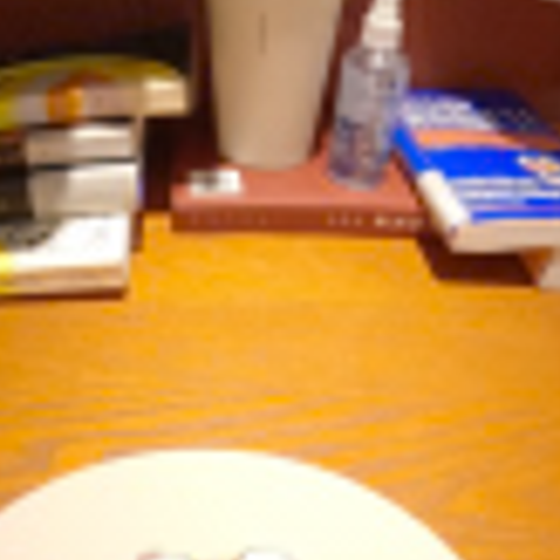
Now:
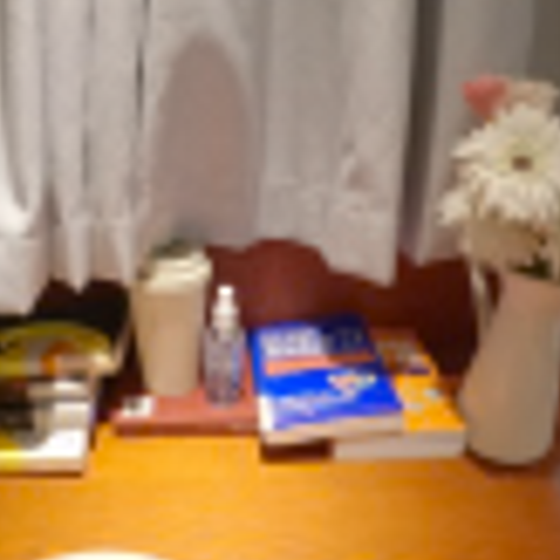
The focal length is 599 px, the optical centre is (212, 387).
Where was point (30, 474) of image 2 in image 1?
[28, 298]
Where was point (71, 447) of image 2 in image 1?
[102, 245]
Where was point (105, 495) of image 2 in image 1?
[171, 334]
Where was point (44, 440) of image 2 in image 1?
[51, 235]
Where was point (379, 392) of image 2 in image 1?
out of view
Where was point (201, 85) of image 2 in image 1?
out of view
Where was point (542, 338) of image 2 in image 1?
out of view
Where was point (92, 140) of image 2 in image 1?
out of view
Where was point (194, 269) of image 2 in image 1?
out of view
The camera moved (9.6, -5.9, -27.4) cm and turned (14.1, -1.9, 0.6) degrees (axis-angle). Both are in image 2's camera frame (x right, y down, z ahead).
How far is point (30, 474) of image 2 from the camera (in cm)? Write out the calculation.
Match in image 1: (28, 298)
Lens distortion: too large to triangulate
Estimated depth ≈ 60.3 cm
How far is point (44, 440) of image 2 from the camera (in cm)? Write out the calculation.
Match in image 1: (51, 235)
Lens distortion: too large to triangulate
Estimated depth ≈ 60.8 cm
